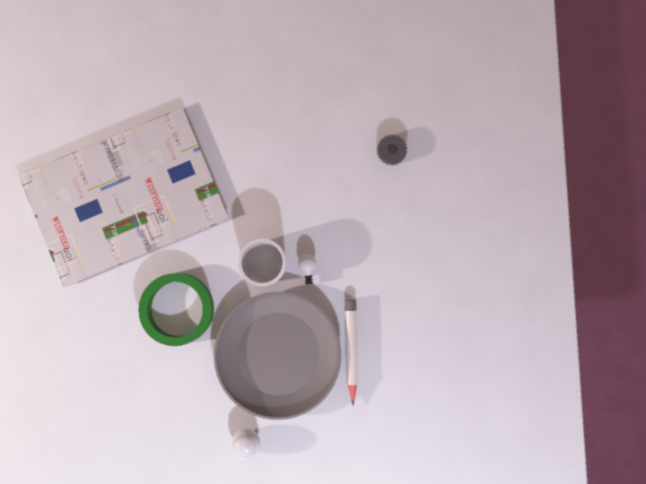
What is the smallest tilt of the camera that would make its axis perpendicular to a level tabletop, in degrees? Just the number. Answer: 2
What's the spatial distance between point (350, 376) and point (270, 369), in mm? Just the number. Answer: 112
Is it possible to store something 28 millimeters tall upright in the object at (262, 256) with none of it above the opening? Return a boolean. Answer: true
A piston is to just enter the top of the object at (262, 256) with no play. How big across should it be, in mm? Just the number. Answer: 55
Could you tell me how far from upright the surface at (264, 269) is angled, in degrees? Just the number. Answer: 90
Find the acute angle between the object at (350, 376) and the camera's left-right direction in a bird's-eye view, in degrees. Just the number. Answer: 89
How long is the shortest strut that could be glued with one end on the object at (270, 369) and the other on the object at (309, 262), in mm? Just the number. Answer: 16
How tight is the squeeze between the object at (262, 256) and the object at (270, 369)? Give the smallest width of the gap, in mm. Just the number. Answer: 10
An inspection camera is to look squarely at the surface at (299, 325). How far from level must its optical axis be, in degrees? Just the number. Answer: 90
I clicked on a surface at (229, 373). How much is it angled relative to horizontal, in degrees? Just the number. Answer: 30
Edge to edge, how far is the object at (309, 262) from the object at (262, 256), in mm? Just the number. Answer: 16
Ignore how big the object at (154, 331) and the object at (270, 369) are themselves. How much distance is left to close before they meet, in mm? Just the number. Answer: 17
